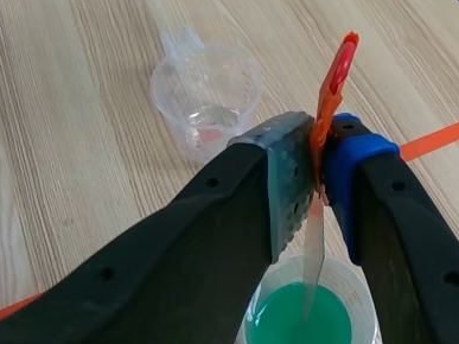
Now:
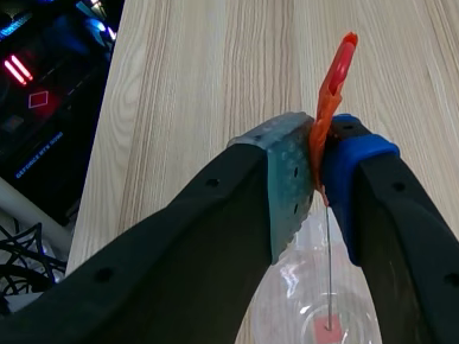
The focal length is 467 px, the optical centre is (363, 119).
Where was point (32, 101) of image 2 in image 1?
out of view
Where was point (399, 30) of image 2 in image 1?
out of view
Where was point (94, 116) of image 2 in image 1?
out of view
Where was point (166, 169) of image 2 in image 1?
[30, 55]
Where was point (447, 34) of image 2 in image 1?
out of view
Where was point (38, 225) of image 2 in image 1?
out of view
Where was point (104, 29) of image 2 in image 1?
out of view
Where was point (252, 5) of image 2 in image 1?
out of view
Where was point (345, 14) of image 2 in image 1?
out of view
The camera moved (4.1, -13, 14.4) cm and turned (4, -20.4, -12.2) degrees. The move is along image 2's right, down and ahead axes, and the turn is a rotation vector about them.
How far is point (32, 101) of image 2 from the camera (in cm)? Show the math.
Match in image 1: out of view, so can't triangulate
Depth ≈ 103.5 cm
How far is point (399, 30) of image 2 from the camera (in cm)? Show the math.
Match in image 1: out of view, so can't triangulate
Depth ≈ 54.5 cm
